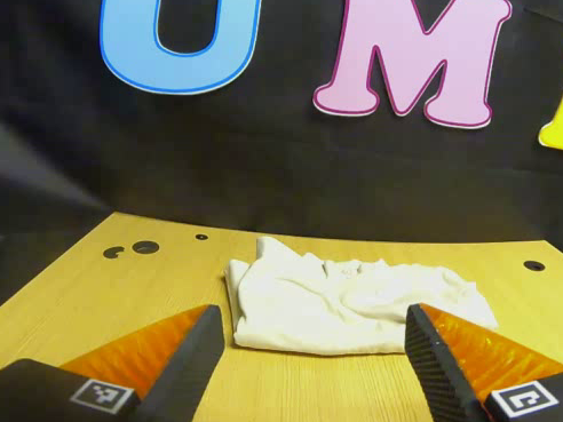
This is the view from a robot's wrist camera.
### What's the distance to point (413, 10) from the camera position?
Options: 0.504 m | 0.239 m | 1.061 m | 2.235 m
0.504 m

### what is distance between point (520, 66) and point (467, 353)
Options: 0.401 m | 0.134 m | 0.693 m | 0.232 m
0.693 m

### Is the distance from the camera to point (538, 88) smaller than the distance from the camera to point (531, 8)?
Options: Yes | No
No

